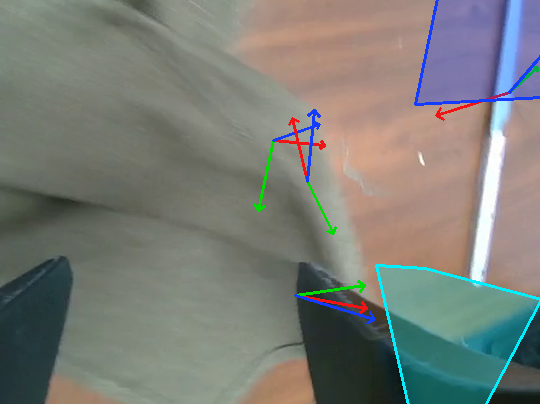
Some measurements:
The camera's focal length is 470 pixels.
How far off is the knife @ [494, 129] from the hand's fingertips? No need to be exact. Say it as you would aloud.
Twenty-nine centimetres.
